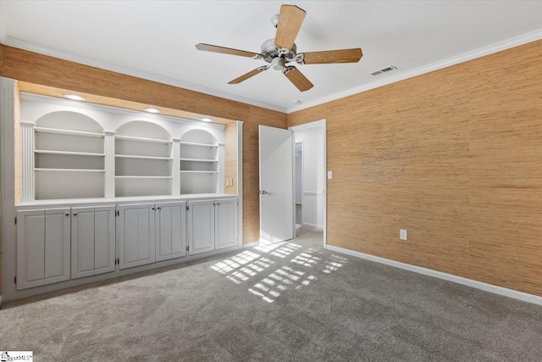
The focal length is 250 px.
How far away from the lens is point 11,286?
2.54 meters

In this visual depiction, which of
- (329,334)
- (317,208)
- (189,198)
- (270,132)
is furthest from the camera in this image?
(317,208)

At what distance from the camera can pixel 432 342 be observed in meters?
1.89

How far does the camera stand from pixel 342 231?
164 inches

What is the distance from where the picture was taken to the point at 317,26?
2.30 metres

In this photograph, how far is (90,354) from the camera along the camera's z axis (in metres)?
1.76

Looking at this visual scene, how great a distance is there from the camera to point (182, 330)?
2.05 m

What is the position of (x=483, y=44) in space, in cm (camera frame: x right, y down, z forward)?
(224, -144, 264)

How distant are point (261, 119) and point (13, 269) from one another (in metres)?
3.84

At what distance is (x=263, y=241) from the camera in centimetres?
457

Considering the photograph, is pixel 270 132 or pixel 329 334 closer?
pixel 329 334

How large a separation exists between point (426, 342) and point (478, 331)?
532 millimetres

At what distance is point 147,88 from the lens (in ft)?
11.1

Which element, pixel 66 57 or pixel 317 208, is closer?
pixel 66 57

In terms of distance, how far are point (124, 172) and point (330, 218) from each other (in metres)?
3.37

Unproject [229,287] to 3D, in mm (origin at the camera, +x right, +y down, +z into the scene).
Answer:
(-467, 1212, 2836)

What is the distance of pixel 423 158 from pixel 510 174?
33.3 inches

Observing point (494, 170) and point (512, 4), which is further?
point (494, 170)

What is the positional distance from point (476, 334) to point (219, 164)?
396 centimetres

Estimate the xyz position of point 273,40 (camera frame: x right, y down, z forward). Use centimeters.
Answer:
(2, -118, 209)

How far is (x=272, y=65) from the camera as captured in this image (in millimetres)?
2361

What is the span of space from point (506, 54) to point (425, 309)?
273 centimetres

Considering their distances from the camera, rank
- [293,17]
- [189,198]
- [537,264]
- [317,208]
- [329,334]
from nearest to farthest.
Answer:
[293,17] < [329,334] < [537,264] < [189,198] < [317,208]
